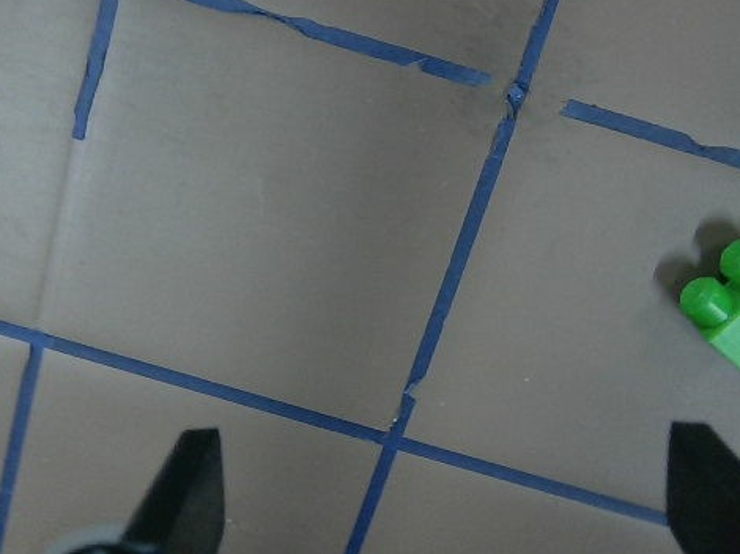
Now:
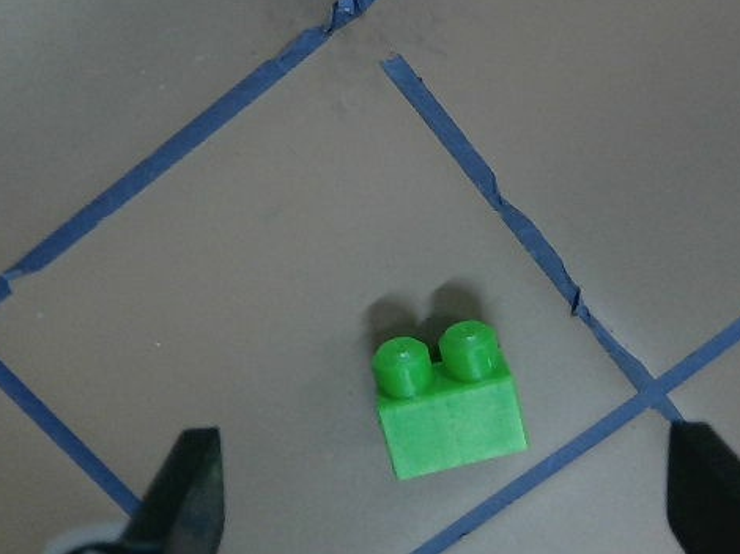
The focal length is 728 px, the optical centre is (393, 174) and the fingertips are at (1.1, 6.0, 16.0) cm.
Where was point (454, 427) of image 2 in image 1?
out of view
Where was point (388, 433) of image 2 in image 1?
[724, 351]
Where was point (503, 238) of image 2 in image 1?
[720, 172]
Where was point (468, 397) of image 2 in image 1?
out of view
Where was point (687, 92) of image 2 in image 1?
out of view
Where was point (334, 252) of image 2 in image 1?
[607, 252]
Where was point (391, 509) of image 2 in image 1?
out of view
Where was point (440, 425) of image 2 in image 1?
out of view
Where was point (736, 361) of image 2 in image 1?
out of view
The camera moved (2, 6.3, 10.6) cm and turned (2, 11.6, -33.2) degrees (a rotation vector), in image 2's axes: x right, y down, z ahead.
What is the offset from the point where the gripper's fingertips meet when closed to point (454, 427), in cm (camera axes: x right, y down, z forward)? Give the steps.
Same point in image 1: out of view, so can't triangulate
Depth ≈ 32.5 cm
Right of the camera = (x - centre x) * depth / focal length = (454 - 393) * 32.5 / 728 = 2.7 cm
Down from the camera = (y - centre y) * depth / focal length = (427 - 174) * 32.5 / 728 = 11.3 cm
Offset = (right, down, depth) - fingertips = (2.7, 11.3, 32.5) - (1.1, 6.0, 16.0) = (1.6, 5.3, 16.5) cm
If I closed now, would that point be between the fingertips? no
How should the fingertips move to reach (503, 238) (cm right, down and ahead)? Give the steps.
Same point in image 1: (720, 172)
Lens distortion: small
Corrected for the turn = (720, 172) rotated by (-2, -11.6, 33.2) degrees = (509, 325)
Parallax in y = 325 - 238 = 87 px
Pixels from centre = 325 - 174 = 151 px
Depth = (focal length * move down - pixels from centre * move ahead) / parallax = (728 * 6.3 - 151 * 10.6) / 87 = (4586.4 - 1600.6) / 87 = 2985.8 / 87 = 34.3 cm
Right of the camera = (x - centre x) * depth / focal length = (503 - 393) * 34.3 / 728 = 5.2 cm
Down from the camera = (y - centre y) * depth / focal length = (238 - 174) * 34.3 / 728 = 3.0 cm
Offset = (right, down, depth) - fingertips = (5.2, 3.0, 34.3) - (1.1, 6.0, 16.0) = (4.1, -3.0, 18.3) cm
If I closed now, would that point be between the fingertips? no
